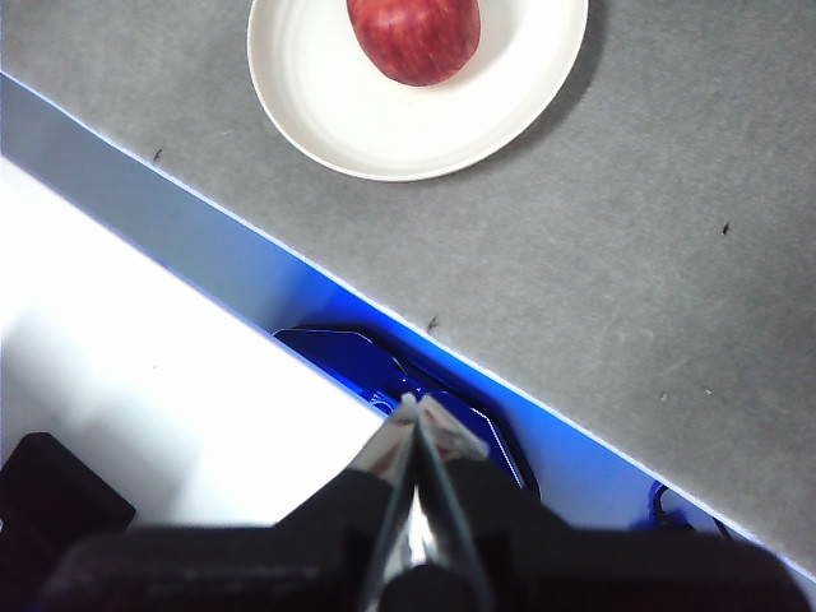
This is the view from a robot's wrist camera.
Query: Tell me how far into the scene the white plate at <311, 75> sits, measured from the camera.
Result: about 370 mm
